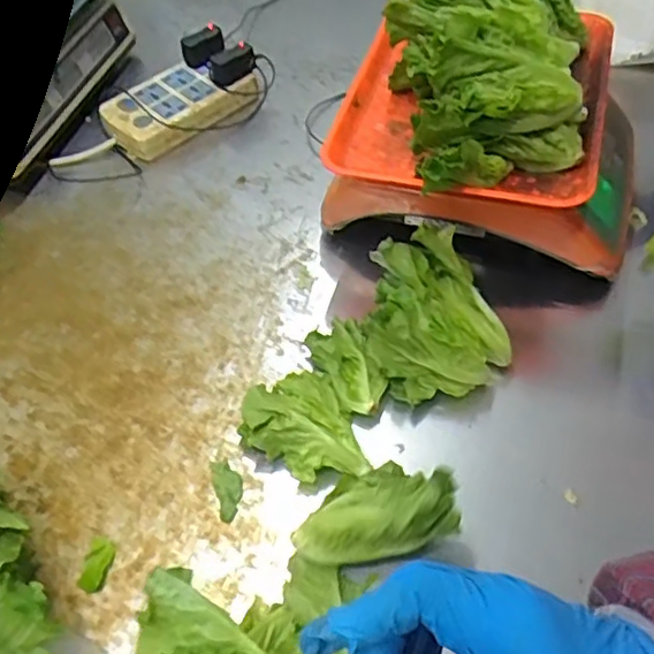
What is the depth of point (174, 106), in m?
0.82
